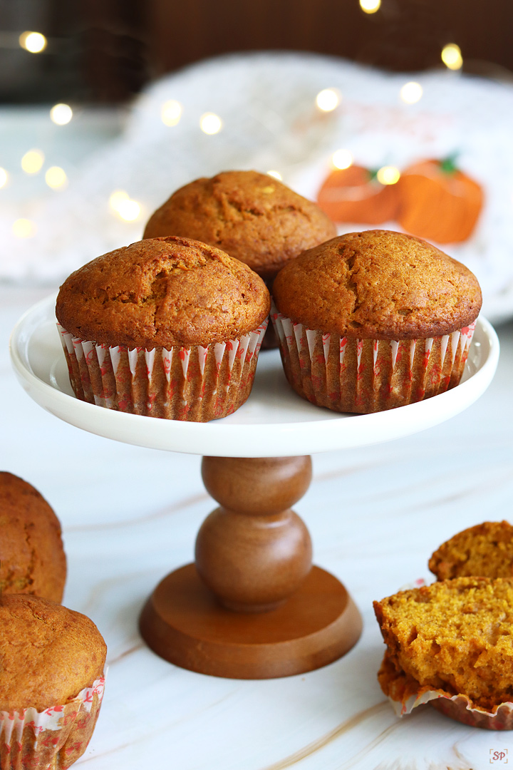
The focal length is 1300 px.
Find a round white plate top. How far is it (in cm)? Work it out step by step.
Pixel: (253, 420)
Opposite edges: (26, 388), (464, 408)
Span in the image = √((464 - 26)² + (408 - 388)²) = 438 px
Physical span ≈ 14.0 cm
Distance = focal length · physical span / span in the image = 1300 · 14.0 / 438 = 41.6 cm
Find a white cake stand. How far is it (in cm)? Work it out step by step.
Pixel: (253, 516)
Opposite edges: (53, 296), (357, 639)
Span in the image = √((357 - 53)² + (639 - 296)²) = 458 px
Physical span ≈ 16.6 cm
Distance = focal length · physical span / span in the image = 1300 · 16.6 / 458 = 47.1 cm
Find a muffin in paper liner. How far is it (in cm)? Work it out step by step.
Pixel: (164, 376)
Opposite edges: (69, 374), (254, 377)
Span in the image = √((254 - 69)² + (377 - 374)²) = 185 px
Physical span ≈ 6.1 cm
Distance = focal length · physical span / span in the image = 1300 · 6.1 / 185 = 42.9 cm
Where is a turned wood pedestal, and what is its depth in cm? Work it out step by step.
Pixel: (252, 582)
Opposite edges: (241, 677), (264, 458)
Span in the image = √((264 - 241)² + (677 - 458)²) = 220 px
Physical span ≈ 8.1 cm
Distance = focal length · physical span / span in the image = 1300 · 8.1 / 220 = 47.9 cm
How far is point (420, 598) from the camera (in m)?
0.457
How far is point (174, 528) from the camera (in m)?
0.575
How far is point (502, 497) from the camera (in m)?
0.595
